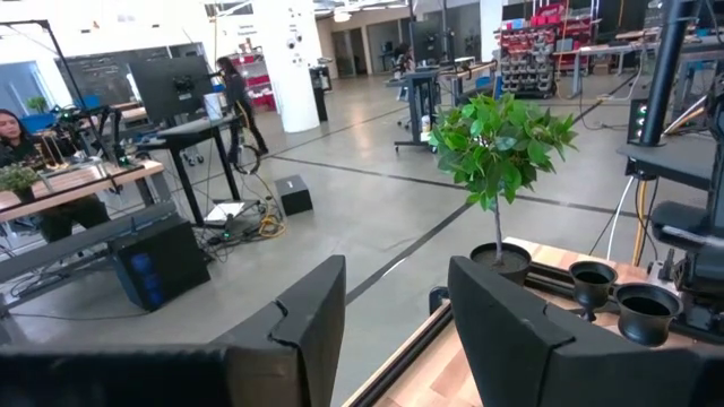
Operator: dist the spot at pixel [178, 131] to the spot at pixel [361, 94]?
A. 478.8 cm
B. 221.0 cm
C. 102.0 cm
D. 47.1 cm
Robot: A
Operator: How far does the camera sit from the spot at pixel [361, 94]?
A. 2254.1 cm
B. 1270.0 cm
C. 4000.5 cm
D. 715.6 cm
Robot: D
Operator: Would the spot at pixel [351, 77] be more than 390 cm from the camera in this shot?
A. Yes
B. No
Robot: A
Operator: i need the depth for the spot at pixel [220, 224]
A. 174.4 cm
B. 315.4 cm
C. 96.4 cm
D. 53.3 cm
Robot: B
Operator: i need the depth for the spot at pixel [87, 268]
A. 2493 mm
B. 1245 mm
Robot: A
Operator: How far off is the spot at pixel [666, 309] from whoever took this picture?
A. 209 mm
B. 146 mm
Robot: A
